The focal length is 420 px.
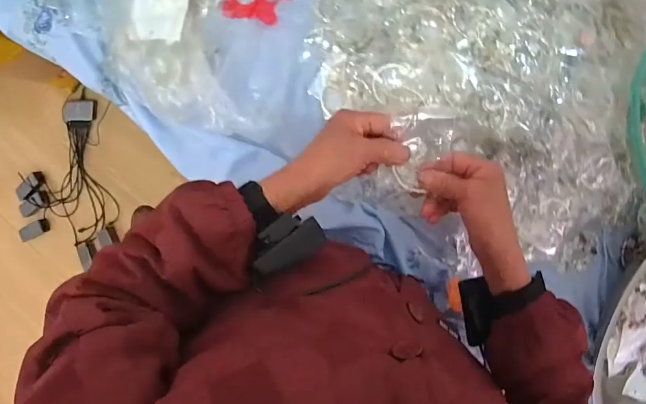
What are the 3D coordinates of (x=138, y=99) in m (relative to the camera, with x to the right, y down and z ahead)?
(-0.251, -0.148, 0.533)

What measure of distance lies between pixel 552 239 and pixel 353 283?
34.3 centimetres

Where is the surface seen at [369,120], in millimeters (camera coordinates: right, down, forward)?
(46, -78, 399)

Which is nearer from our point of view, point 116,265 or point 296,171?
point 116,265

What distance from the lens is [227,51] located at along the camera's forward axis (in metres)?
0.529

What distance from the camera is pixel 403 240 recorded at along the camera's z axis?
542mm

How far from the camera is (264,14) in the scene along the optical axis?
1.684 ft

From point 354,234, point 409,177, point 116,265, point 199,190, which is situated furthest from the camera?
point 354,234

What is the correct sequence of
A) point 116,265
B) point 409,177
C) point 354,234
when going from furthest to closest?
point 354,234, point 409,177, point 116,265

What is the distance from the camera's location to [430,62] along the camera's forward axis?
0.474 meters

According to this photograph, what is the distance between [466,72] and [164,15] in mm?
386

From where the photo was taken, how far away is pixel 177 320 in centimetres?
32.4

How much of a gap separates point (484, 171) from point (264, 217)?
213 millimetres

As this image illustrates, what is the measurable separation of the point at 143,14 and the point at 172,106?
0.150m

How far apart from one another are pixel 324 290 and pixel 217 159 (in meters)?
0.270

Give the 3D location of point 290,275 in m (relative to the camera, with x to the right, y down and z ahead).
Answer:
(-0.028, 0.064, 0.365)

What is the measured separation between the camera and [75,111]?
129.9 centimetres

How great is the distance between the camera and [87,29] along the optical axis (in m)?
0.522

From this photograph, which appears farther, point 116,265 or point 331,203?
point 331,203

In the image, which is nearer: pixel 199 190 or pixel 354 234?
pixel 199 190

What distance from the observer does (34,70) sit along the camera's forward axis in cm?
130.7

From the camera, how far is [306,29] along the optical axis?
522 mm

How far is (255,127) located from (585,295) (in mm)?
528
